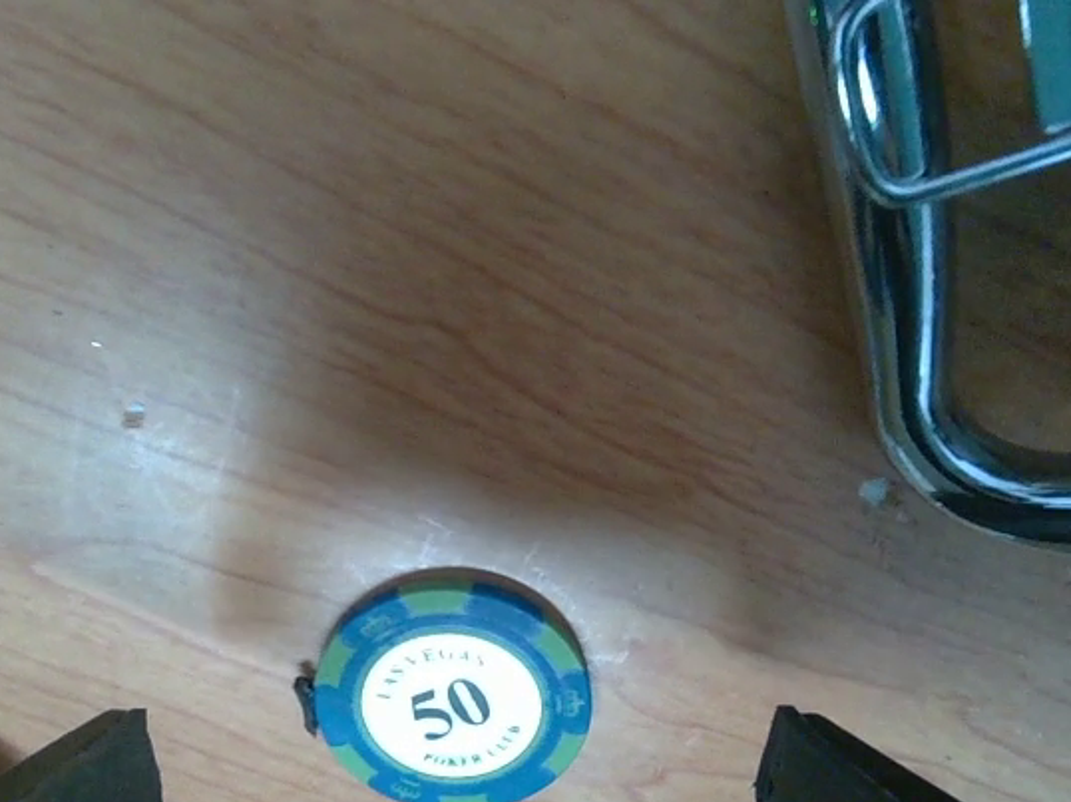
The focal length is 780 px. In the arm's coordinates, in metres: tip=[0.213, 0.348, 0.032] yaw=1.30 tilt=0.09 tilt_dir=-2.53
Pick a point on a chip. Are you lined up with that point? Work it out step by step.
Chip: at (452, 691)
Spot straight below the gripper: (468, 677)
Gap right in the picture ≈ -0.001 m
Gap up in the picture ≈ -0.002 m
Picture right, in the arm's axes = (cos(yaw), sin(yaw)) = (cos(1.30), sin(1.30)) = (0.267, 0.964)
Picture up, in the arm's axes = (-sin(yaw), cos(yaw)) = (-0.964, 0.267)
Move = gap right * picture right + gap up * picture up = -0.001 * (0.267, 0.964) + (-0.002) * (-0.964, 0.267) = (0.002, -0.001) m
Goal = tip + move = (0.213, 0.348) + (0.002, -0.001) = (0.215, 0.347) m
Distance to move = sqrt(0.002^2 + (-0.001)^2) = 0.002 m
Lined up (within 0.02 m)? 0.002 < 0.02, so yes
